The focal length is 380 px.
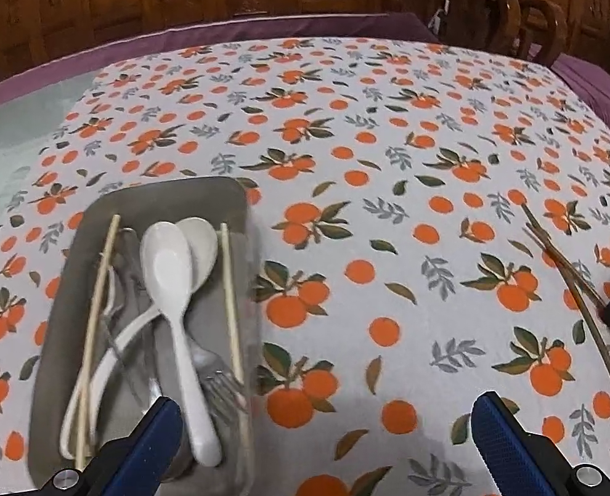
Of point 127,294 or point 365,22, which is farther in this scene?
point 365,22

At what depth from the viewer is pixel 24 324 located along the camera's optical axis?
23.9 cm

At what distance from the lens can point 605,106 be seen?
2.323ft

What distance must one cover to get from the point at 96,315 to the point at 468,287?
10.09 inches

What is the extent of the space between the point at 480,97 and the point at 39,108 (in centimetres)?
69.4

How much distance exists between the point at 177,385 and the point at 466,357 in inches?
7.20

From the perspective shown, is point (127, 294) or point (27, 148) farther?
point (27, 148)

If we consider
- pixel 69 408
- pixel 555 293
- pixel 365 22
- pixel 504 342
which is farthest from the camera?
pixel 365 22

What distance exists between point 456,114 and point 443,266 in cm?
24.6

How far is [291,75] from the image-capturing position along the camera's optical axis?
0.48 metres

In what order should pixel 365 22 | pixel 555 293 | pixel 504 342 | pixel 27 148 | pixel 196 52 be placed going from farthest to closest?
pixel 365 22, pixel 196 52, pixel 27 148, pixel 555 293, pixel 504 342

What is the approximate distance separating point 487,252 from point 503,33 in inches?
24.73

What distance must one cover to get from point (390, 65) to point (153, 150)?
0.36 m

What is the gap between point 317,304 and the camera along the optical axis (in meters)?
0.25

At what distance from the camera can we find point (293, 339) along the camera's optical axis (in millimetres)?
232

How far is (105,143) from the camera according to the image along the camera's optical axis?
39.0cm

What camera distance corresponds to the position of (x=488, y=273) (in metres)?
0.26

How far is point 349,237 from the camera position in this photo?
286 millimetres

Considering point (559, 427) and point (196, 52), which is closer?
point (559, 427)

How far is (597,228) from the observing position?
0.30m

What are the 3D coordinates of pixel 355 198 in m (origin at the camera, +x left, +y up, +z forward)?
(-0.042, 0.042, 0.314)

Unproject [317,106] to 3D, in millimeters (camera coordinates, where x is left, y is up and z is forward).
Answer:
(-12, 163, 416)

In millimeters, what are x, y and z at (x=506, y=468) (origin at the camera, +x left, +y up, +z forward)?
(-54, -58, 79)
